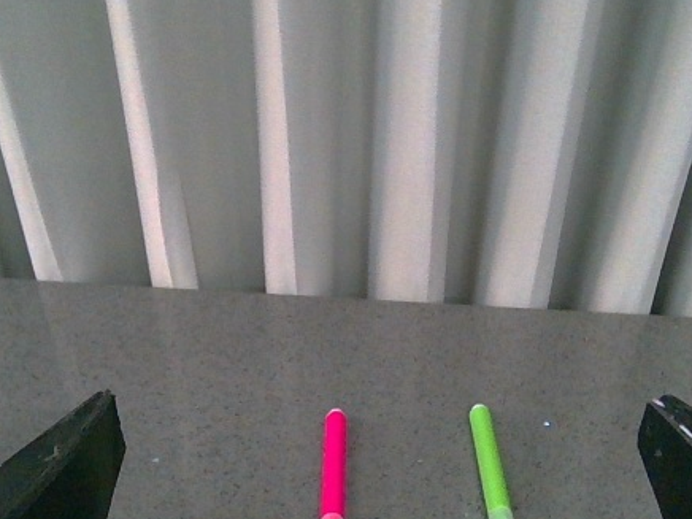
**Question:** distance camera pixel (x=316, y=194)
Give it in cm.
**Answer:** 61.3

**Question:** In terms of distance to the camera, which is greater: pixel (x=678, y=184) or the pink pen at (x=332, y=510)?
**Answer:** pixel (x=678, y=184)

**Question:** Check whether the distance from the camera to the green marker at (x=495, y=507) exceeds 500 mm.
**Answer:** Nope

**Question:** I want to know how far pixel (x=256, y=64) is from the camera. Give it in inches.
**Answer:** 21.2

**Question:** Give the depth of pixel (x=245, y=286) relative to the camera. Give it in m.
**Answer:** 0.704

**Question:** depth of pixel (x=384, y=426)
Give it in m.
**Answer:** 0.485

